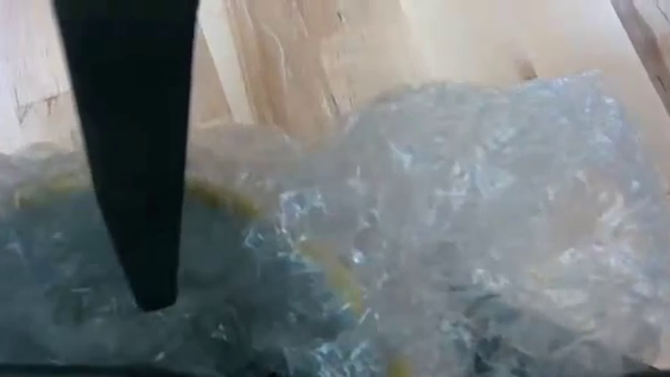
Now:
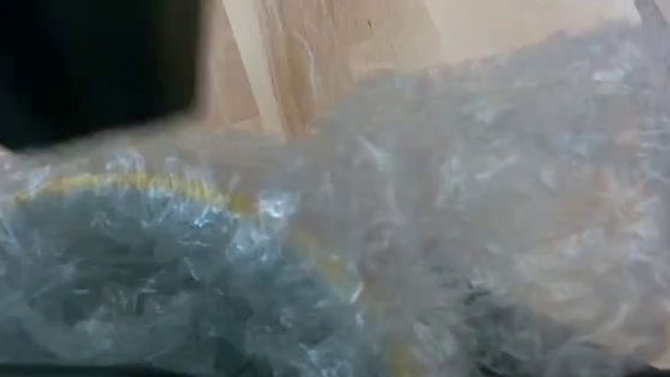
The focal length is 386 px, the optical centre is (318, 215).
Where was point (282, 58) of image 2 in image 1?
[250, 52]
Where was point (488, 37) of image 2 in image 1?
[461, 30]
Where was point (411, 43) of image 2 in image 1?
[383, 36]
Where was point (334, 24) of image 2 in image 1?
[304, 16]
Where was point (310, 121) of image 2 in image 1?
[280, 117]
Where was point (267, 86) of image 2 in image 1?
[236, 80]
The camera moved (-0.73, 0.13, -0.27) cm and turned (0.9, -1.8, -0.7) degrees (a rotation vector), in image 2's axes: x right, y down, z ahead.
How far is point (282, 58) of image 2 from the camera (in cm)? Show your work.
In image 1: (250, 52)
Lens distortion: small
Without the rotation = (250, 52) rotated by (-0.9, 1.8, 0.7) degrees = (265, 59)
Shift in x = 265 - 282 = -17 px
Pixels from centre = 265 - 318 = -53 px
Depth = (focal length * move right - pixels from centre * move ahead) / shift = (386 * (-0.73) - (-53) * (-0.27)) / (-17) = (-281.78 - 14.31) / (-17) = -296.09 / (-17) = 17.4 cm
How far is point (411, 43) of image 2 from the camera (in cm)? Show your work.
In image 1: (383, 36)
Lens distortion: small
Without the rotation = (383, 36) rotated by (-0.9, 1.8, 0.7) degrees = (397, 43)
Shift in x = 397 - 411 = -14 px
Pixels from centre = 397 - 318 = 79 px
Depth = (focal length * move right - pixels from centre * move ahead) / shift = (386 * (-0.73) - 79 * (-0.27)) / (-14) = (-281.78 - (-21.33)) / (-14) = -260.45 / (-14) = 18.6 cm
